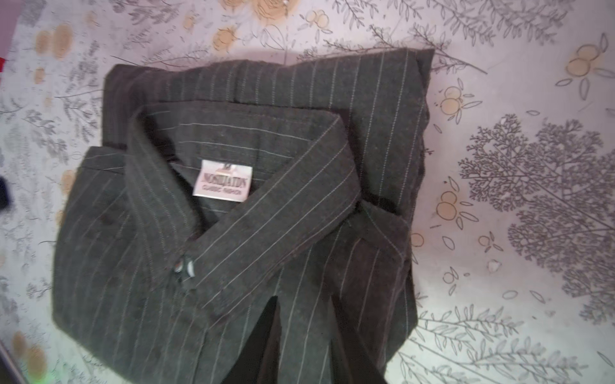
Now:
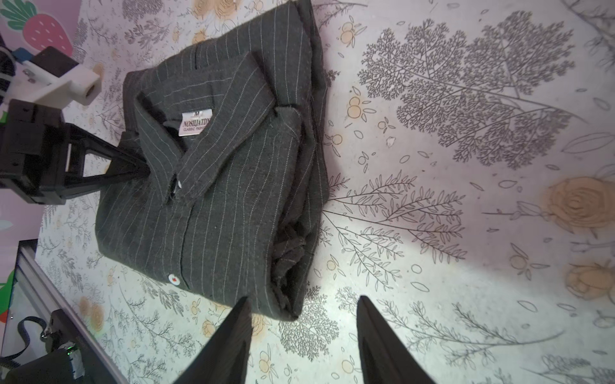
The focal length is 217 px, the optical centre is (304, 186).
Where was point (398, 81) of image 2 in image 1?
[517, 191]
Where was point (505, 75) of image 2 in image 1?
out of view
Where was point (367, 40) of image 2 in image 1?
[479, 121]
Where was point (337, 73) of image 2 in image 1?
[429, 152]
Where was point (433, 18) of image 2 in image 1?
[583, 121]
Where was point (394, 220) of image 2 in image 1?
[482, 368]
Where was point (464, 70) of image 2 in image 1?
[613, 204]
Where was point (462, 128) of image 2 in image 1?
[599, 280]
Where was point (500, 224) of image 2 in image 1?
out of view
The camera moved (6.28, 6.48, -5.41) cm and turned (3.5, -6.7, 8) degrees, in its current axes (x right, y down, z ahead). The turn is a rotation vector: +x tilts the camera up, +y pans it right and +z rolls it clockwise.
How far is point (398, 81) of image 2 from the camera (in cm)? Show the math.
Match in image 1: (517, 191)
Lens distortion: small, but non-square pixels can throw off triangulation
Depth ≈ 16.1 cm
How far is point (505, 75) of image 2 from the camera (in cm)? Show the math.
Match in image 1: out of view, so can't triangulate
Depth ≈ 13.5 cm
